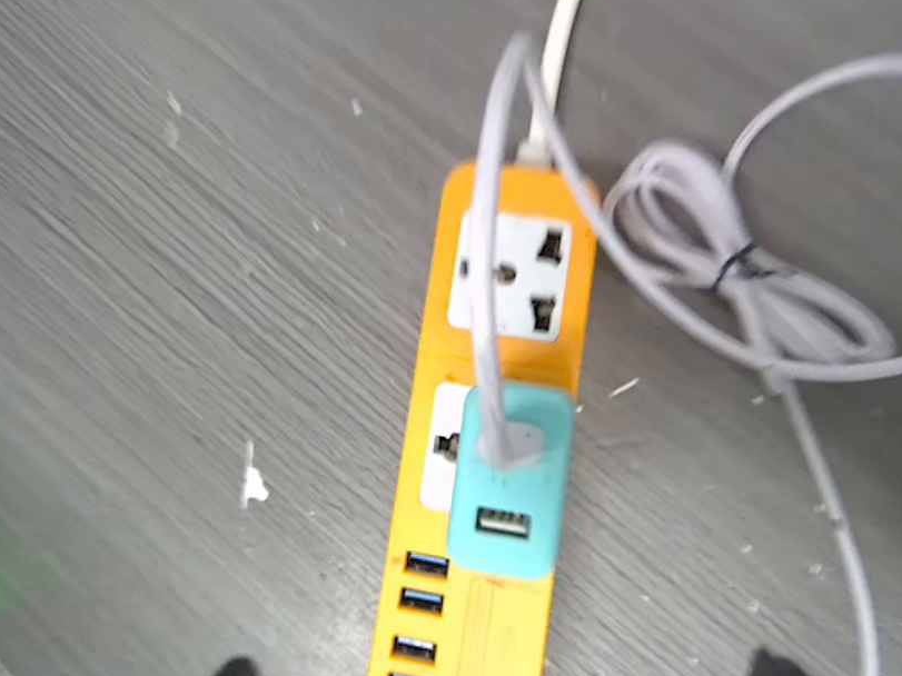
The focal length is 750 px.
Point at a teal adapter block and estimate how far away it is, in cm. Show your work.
Position in the image: (509, 504)
Endpoints: (457, 473), (566, 486)
Size in the image = √((566 - 457)² + (486 - 473)²) = 110 px
Real size ≈ 2.7 cm
Depth = focal length × real size / size in the image = 750 × 2.7 / 110 = 18.4 cm
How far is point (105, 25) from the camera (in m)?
0.285
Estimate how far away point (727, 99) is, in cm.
25.9
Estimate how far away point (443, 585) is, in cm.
20.8
